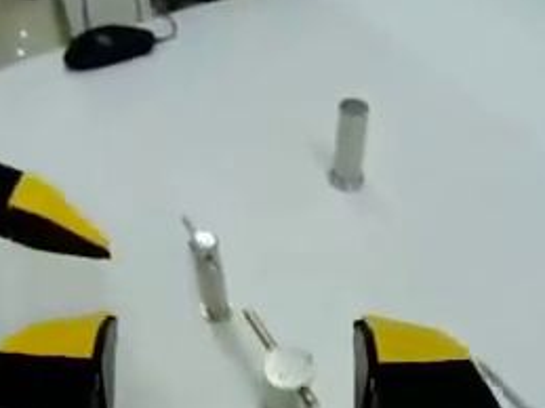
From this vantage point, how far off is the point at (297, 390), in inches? ~6.2 in
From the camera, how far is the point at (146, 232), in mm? ~292 mm
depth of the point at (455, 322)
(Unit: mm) ~237 mm
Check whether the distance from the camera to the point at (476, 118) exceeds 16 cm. Yes
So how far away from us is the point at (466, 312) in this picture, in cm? ~24.2 cm
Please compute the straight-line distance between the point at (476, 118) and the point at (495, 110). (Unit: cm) ~2.9 cm
